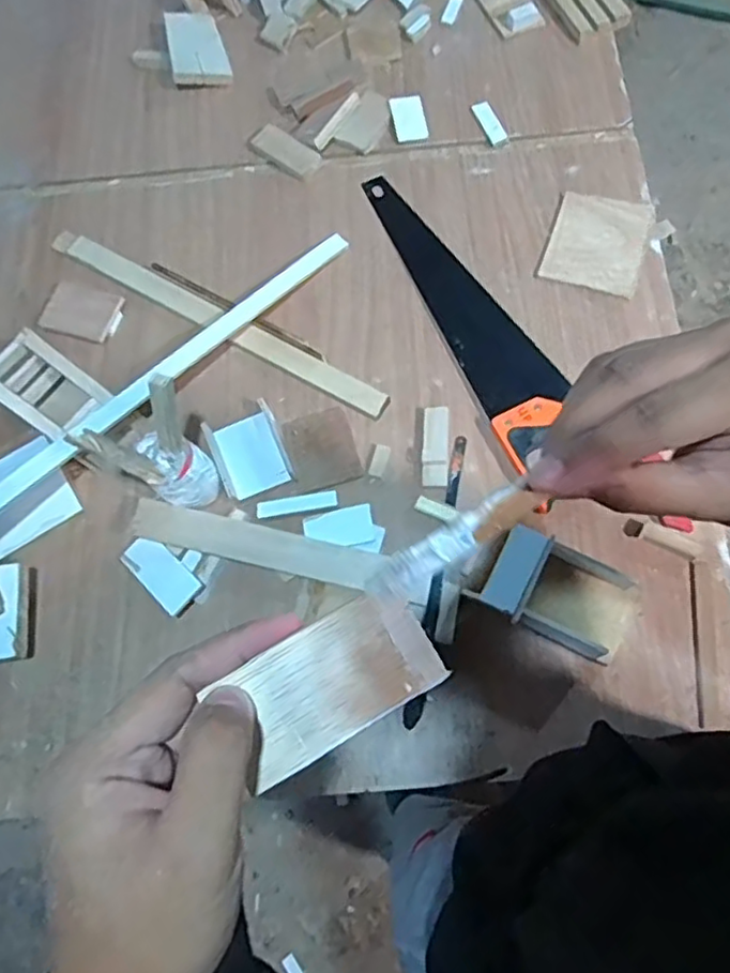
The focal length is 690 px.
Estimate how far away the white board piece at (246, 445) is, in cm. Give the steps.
Edges: (258, 402), (289, 482)
True span ≈ 9.7 cm
Apparent span = √((289 - 258)² + (482 - 402)²) = 86 px
Depth = focal length · true span / apparent span = 690 · 9.7 / 86 = 77.8 cm
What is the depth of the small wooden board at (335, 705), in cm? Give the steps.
Edges: (253, 789), (448, 670)
True span ≈ 8.4 cm
Apparent span = √((448 - 253)² + (789 - 670)²) = 228 px
Depth = focal length · true span / apparent span = 690 · 8.4 / 228 = 25.4 cm
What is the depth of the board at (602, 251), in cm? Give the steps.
Edges: (551, 230), (645, 254)
True span ≈ 12.2 cm
Apparent span = √((645 - 551)² + (254 - 230)²) = 97 px
Depth = focal length · true span / apparent span = 690 · 12.2 / 97 = 86.8 cm
